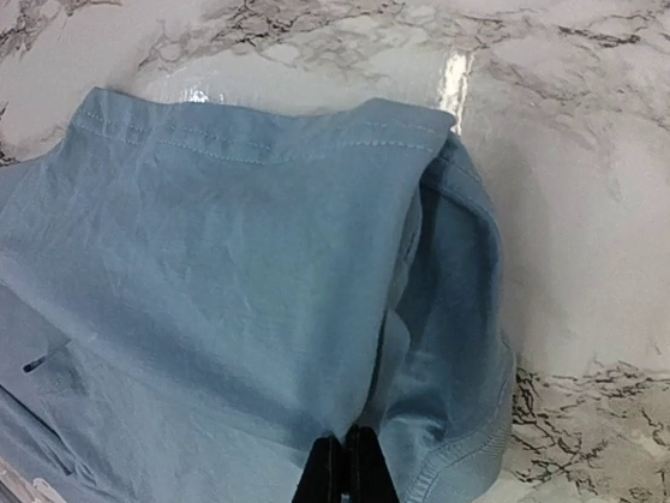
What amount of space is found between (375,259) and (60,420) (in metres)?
0.230

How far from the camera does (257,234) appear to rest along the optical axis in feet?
0.462

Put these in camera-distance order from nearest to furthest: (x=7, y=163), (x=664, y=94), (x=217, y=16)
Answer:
1. (x=664, y=94)
2. (x=217, y=16)
3. (x=7, y=163)

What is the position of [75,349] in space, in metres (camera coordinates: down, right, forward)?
(0.057, -0.150, 0.202)

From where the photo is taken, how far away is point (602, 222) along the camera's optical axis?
117 mm

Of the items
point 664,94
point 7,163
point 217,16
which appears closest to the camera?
point 664,94

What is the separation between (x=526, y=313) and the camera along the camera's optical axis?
0.130m

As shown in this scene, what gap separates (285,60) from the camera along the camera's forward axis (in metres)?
0.140

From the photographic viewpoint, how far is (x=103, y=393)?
199 millimetres

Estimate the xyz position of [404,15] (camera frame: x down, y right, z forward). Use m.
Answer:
(-0.080, 0.024, 0.124)

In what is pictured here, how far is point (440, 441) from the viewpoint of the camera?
0.137 metres

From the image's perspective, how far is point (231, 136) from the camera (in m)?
0.146

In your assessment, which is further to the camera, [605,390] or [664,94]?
[605,390]

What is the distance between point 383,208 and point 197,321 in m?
0.084

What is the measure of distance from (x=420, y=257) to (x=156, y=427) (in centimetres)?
16.2

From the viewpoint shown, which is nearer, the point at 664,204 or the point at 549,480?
the point at 664,204

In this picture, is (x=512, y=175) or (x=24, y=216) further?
(x=24, y=216)

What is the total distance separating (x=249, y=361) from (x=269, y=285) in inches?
1.15

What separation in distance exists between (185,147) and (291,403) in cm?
10.5

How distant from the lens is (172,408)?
18.2cm

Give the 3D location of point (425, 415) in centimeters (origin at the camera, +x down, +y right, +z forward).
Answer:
(5.9, 3.3, 13.8)

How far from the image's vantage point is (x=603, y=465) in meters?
0.128

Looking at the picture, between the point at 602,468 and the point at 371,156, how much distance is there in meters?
0.153
